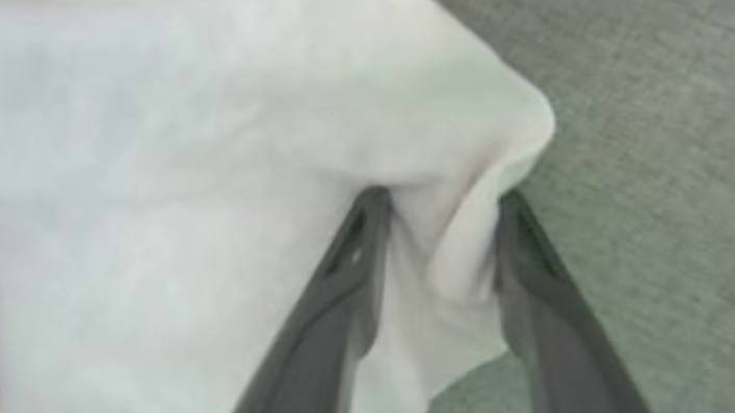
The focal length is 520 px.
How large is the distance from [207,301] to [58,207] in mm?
34

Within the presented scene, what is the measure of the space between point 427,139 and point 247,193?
0.04m

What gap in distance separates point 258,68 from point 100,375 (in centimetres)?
7.8

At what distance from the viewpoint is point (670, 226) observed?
9.1cm

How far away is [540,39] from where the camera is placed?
82 millimetres

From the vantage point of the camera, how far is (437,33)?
0.08 m

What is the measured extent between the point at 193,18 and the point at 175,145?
0.02m

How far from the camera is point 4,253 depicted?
112mm

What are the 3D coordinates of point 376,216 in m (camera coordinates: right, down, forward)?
(0.002, 0.002, 0.096)

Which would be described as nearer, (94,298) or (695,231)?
(695,231)

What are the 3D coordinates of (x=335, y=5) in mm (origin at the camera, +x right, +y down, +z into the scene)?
(-6, -34, 86)

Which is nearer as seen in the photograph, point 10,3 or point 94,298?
point 10,3

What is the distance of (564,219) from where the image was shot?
9.2 cm

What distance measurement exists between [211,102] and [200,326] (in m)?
0.05

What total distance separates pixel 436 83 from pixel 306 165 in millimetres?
29

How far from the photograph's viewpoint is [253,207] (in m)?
0.10

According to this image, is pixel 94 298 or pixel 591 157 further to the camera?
pixel 94 298

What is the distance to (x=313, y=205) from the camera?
102 millimetres

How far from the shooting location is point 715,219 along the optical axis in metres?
0.09

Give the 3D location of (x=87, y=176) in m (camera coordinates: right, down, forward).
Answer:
(-0.052, -0.006, 0.102)

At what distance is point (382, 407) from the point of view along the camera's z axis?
0.377 ft
